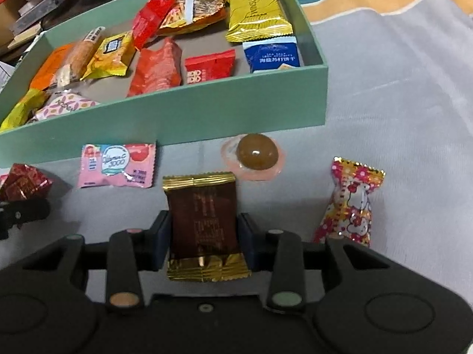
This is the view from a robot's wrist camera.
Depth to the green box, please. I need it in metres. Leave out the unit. 0.182
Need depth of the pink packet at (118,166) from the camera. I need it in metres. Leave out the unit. 0.220
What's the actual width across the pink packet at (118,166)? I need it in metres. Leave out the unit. 0.035
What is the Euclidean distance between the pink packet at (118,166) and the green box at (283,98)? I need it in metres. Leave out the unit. 0.139
